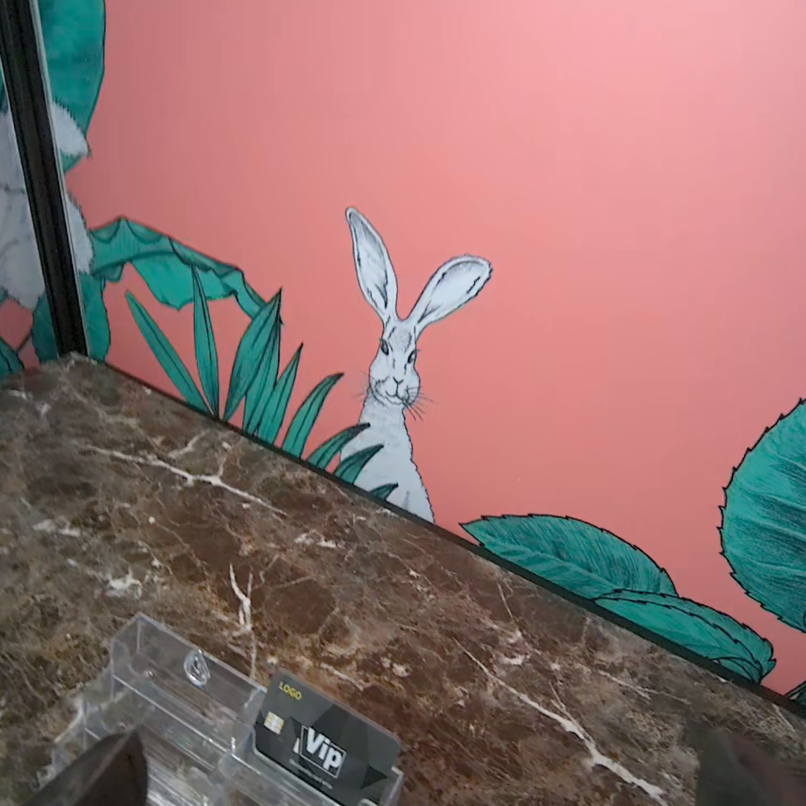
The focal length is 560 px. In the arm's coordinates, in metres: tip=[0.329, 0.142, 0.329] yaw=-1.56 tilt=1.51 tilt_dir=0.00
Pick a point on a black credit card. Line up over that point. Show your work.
Black credit card: pixel (338, 750)
Spot straight below the gripper: below the picture
Offset right in the picture ≈ -0.013 m
Offset up in the picture ≈ 0.138 m
Picture right, in the arm's axes = (cos(yaw), sin(yaw)) = (cos(-1.56), sin(-1.56)) = (0.011, -1.000)
Picture up, in the arm's axes = (-sin(yaw), cos(yaw)) = (1.000, 0.011)
Move = offset right × picture right + offset up × picture up = -0.013 × (0.011, -1.000) + 0.138 × (1.000, 0.011) = (0.138, 0.015) m
Goal = tip + move = (0.329, 0.142) + (0.138, 0.015) = (0.467, 0.157) m
Length of the move = √(0.138² + 0.015²) = 0.139 m
Lined up before the move (within 0.02 m)? 0.139 ≥ 0.02, so no
